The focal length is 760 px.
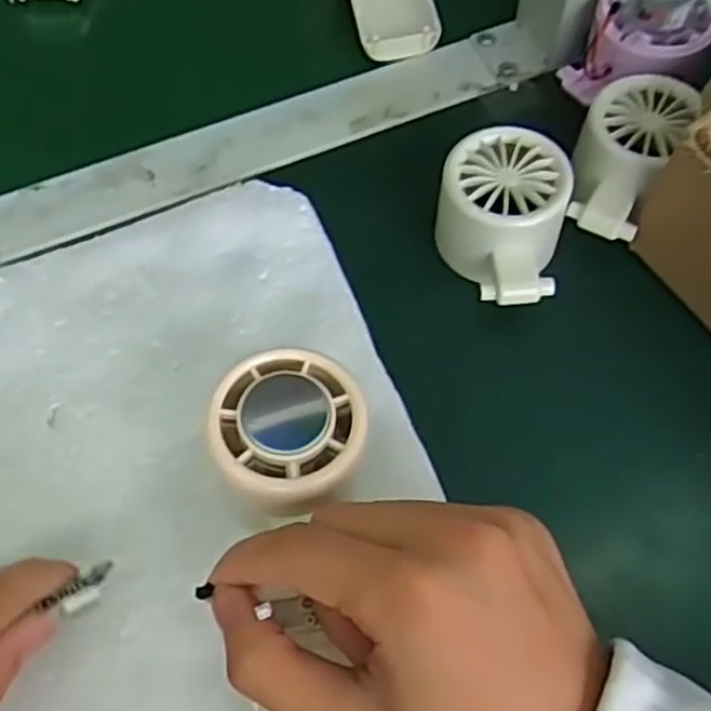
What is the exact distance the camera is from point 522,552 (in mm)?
218

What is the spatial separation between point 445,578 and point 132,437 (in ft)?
0.535

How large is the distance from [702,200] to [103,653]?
11.00 inches

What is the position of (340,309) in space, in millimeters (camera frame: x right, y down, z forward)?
(-6, -20, 335)

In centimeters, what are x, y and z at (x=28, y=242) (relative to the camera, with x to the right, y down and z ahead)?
(-15.9, -5.5, 36.7)

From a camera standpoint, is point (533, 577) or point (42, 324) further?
point (42, 324)

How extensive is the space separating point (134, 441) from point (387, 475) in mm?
104

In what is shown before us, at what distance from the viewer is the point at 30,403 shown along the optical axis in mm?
319

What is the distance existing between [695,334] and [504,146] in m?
0.119

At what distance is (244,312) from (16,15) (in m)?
0.272

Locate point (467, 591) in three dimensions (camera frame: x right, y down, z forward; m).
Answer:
(0.029, 0.062, 0.197)

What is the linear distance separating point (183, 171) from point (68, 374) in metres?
0.123

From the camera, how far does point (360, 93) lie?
0.399 metres

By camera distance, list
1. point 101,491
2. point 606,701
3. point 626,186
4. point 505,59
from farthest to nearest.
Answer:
point 505,59 → point 626,186 → point 101,491 → point 606,701

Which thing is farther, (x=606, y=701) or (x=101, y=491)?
(x=101, y=491)

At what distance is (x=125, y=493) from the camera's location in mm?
297

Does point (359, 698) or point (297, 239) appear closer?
point (359, 698)

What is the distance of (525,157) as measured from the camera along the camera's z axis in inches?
12.89

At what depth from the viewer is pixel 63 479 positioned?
0.305 metres

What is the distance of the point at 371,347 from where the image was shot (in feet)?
1.074

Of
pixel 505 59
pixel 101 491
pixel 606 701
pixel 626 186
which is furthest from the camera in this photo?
pixel 505 59

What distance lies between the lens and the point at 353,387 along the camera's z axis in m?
0.263

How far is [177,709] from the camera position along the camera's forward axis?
0.265 m
